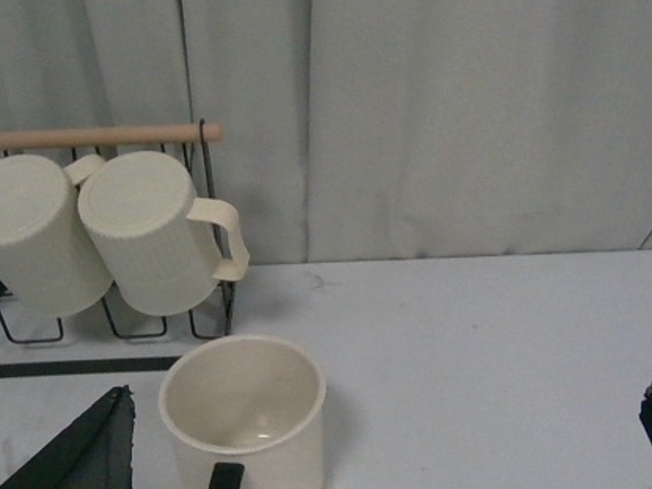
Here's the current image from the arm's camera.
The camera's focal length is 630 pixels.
- what is distance of the spot at pixel [29, 230] to the camera
(in meters)
- Approximately 0.386 m.
- The spot at pixel [327, 123] — depth (meters)?
- The depth is 0.527 m.
- Determine whether the spot at pixel [336, 25] is positioned farther from the camera than the spot at pixel [143, 469]. Yes or no?
- yes
- What's the depth to the spot at pixel [329, 403] (meters)?
- That's 0.460 m.
- How far from the camera would you say the spot at pixel [220, 43] is (meters)?
- It's about 0.480 m away.
- dist the spot at pixel [220, 43] to the spot at pixel [329, 403] (meters)?
- Straight line: 0.285 m.
- Estimate the camera's range to the spot at pixel [417, 96]. (in meters)
- Approximately 0.520 m.
- I want to know how far the spot at pixel [417, 96] is from the spot at pixel [143, 469]. (in meters)
- 0.352 m
